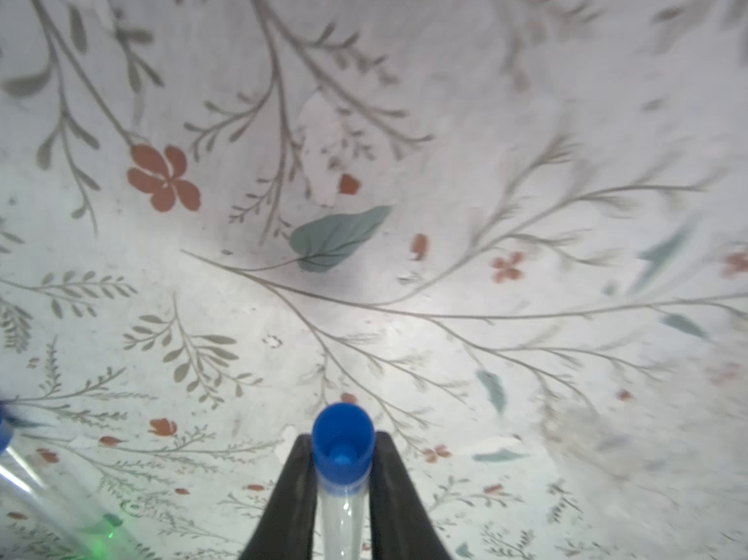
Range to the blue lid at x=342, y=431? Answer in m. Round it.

0.08

